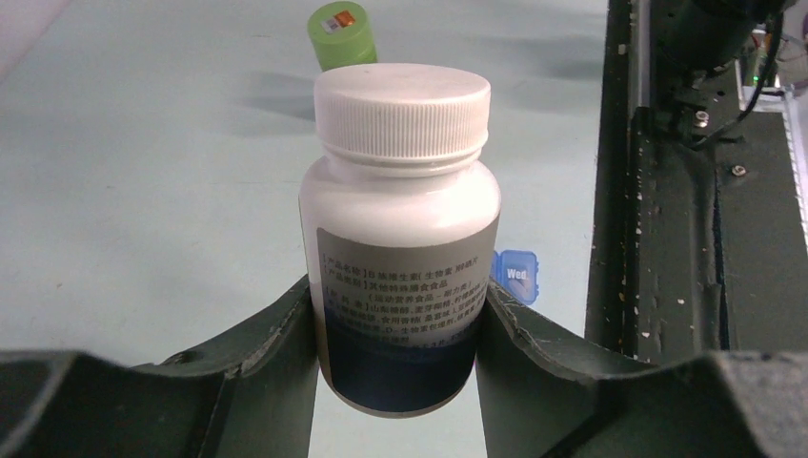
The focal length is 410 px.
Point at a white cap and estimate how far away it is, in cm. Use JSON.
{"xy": [399, 112], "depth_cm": 7.5}
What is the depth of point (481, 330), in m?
0.121
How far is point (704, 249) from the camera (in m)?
0.317
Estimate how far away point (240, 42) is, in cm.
48.9
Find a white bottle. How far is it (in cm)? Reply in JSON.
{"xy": [399, 190], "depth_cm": 8.4}
